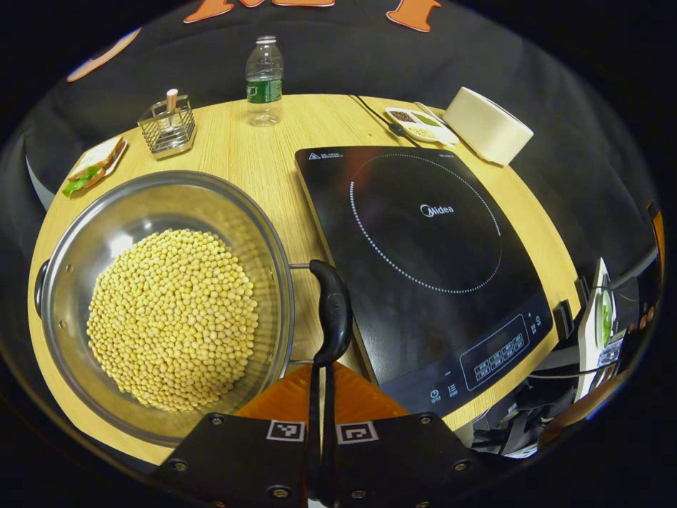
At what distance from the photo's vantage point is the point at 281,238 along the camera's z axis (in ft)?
0.756

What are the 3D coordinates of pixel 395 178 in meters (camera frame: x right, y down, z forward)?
(0.065, -0.096, 0.236)

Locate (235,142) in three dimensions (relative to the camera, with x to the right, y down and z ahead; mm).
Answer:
(-163, -207, 298)

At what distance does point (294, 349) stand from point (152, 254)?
18.5 cm

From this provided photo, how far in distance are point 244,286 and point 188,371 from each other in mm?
107

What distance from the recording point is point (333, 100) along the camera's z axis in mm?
426

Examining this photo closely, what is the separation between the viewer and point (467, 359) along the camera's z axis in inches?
6.05

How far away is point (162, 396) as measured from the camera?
116 mm

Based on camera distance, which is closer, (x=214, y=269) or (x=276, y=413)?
(x=276, y=413)

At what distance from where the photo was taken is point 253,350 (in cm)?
16.4

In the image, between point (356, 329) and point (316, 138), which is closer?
point (356, 329)

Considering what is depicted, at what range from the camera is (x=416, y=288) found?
17.7 cm

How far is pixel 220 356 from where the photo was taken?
6.10 inches

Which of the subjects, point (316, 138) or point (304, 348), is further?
point (316, 138)

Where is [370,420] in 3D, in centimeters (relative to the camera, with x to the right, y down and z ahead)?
(1.5, 7.6, 6.7)

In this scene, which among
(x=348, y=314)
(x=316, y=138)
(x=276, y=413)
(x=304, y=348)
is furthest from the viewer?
(x=316, y=138)

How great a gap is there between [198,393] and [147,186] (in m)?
0.230

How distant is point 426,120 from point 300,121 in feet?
0.979

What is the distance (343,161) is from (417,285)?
0.168 meters

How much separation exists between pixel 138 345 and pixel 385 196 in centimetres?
30.0

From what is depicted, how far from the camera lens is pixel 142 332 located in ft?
0.465

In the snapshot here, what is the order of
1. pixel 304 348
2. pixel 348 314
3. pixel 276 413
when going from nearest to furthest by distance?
pixel 276 413, pixel 348 314, pixel 304 348

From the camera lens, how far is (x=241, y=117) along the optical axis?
340mm
